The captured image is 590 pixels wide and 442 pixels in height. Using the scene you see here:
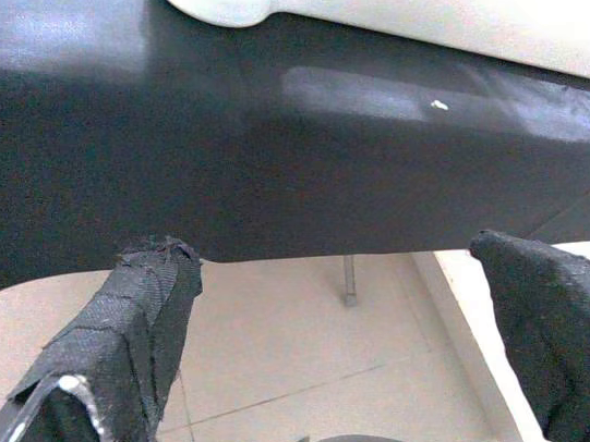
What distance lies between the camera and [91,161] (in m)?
0.160

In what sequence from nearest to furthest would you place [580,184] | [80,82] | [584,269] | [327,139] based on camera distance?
[584,269], [80,82], [327,139], [580,184]

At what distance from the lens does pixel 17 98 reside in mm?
137

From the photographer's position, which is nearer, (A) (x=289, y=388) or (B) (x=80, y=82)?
(B) (x=80, y=82)

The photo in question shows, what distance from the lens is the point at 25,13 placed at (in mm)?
145

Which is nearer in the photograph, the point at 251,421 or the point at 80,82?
the point at 80,82

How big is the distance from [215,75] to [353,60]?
7.1cm

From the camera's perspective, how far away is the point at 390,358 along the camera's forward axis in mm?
954

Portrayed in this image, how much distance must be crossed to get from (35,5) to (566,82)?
0.942 ft

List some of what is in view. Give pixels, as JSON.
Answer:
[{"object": "floor tiles", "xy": [315, 333]}]

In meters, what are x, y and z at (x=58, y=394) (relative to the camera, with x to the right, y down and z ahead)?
(-0.031, 0.023, 0.059)

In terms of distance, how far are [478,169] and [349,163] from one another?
7.9 cm

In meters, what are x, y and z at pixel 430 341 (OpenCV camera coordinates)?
(0.313, 0.279, 1.021)

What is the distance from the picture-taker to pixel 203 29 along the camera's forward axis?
17.2 cm

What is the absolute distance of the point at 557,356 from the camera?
0.242 ft

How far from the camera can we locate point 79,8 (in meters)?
0.154

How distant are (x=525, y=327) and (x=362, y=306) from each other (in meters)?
0.933

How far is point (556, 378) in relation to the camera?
0.242 feet
